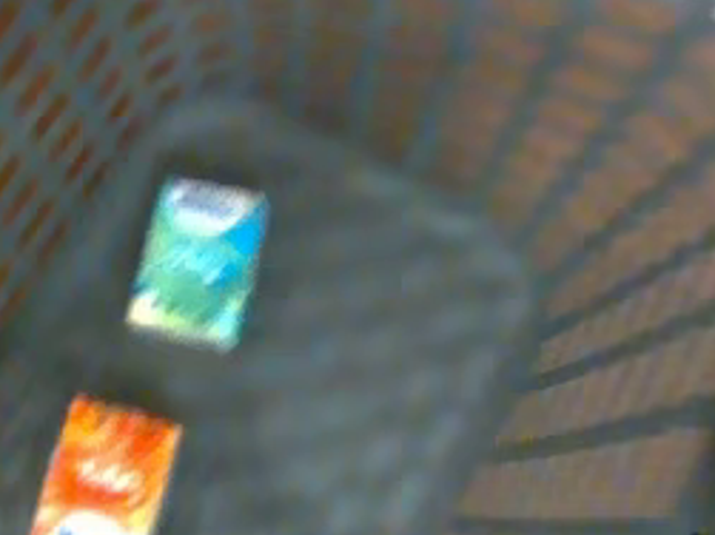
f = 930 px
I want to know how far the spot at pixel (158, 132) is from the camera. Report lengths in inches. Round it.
~19 in.
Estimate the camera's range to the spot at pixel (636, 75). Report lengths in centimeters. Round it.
~34 cm.
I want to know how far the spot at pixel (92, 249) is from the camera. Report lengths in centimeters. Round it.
~47 cm.
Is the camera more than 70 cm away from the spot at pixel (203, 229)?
No.
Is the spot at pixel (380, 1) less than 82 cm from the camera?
Yes.
